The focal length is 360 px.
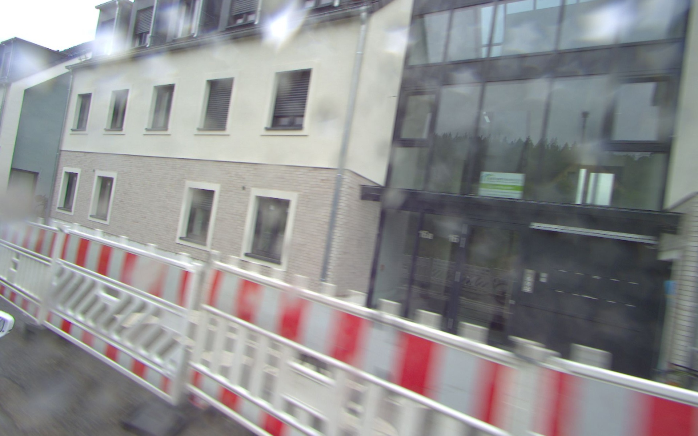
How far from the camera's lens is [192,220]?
32.0 feet

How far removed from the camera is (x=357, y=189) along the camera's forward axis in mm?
7559

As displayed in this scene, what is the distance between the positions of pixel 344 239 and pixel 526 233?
140 inches

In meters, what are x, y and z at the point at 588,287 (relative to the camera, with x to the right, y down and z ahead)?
(4.25, 1.03, 6.43)

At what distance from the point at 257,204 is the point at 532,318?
628 cm

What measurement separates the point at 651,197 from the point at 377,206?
5050mm

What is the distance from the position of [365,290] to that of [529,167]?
5617 millimetres

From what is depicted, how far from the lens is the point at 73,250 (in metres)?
3.44

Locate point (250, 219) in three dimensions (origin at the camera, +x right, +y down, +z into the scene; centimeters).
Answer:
(-234, -18, 840)

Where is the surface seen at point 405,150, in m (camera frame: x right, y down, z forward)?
(1.45, -1.97, 9.53)

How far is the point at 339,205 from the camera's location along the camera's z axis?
23.5 ft

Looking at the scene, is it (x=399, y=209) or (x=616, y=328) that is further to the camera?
(x=399, y=209)

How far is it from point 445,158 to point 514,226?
5.99 meters

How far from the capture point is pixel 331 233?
7081mm

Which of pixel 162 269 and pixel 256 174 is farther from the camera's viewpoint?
pixel 162 269

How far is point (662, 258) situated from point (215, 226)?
902cm

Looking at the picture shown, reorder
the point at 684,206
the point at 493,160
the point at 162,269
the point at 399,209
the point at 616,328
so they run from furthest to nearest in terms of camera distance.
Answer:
the point at 493,160
the point at 162,269
the point at 399,209
the point at 616,328
the point at 684,206

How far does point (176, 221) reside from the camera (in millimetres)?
9794

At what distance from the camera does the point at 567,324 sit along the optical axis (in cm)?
651

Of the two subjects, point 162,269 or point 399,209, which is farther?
point 162,269

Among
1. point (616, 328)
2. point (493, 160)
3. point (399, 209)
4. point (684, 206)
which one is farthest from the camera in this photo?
point (493, 160)

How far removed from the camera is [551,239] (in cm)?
677

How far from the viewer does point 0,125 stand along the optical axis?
1746 centimetres
